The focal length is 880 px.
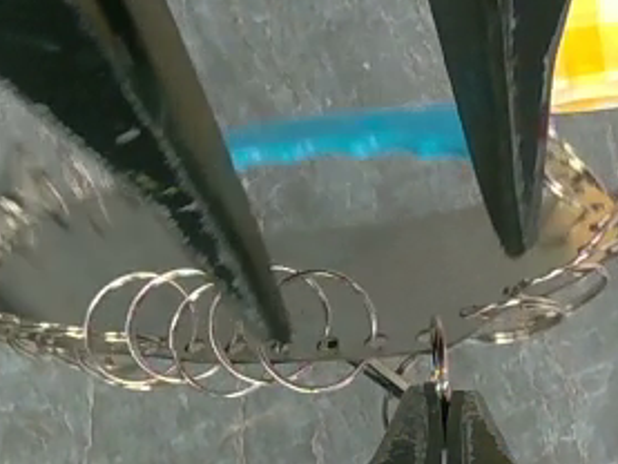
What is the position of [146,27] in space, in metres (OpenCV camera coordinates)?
(-0.019, -0.024, 0.109)

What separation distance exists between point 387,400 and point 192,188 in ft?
1.21

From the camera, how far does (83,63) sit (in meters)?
0.10

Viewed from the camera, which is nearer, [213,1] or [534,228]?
[534,228]

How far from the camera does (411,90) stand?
0.44 metres

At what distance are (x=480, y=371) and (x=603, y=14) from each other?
207 millimetres

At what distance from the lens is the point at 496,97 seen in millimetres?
116

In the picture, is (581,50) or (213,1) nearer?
(213,1)

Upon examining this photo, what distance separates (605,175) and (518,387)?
13.2cm

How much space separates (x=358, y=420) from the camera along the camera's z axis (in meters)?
0.46

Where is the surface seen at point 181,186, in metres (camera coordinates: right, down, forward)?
(-0.016, -0.006, 0.115)

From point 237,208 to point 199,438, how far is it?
333mm

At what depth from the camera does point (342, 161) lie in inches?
17.34

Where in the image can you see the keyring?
(228, 331)

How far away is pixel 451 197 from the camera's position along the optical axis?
45.9 cm

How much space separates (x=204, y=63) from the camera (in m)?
0.41

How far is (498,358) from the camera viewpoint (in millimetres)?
482
